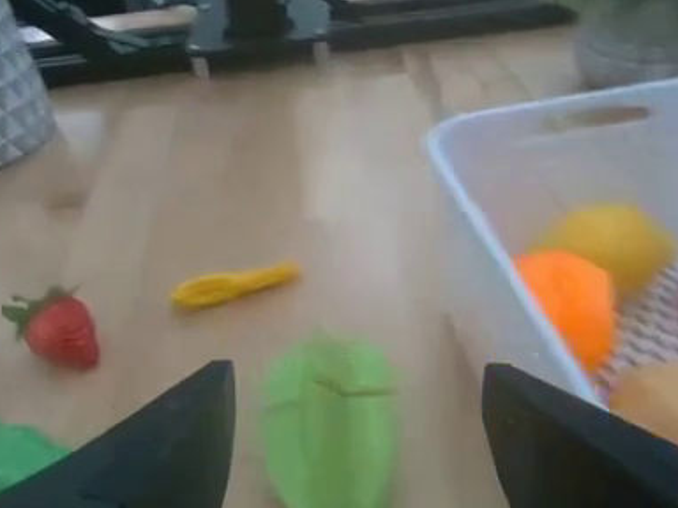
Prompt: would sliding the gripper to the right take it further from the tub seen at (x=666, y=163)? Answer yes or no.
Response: no

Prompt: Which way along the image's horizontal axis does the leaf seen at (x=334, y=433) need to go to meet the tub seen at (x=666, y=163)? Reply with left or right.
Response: right

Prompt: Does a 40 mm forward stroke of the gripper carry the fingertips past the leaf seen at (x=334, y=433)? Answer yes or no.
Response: no

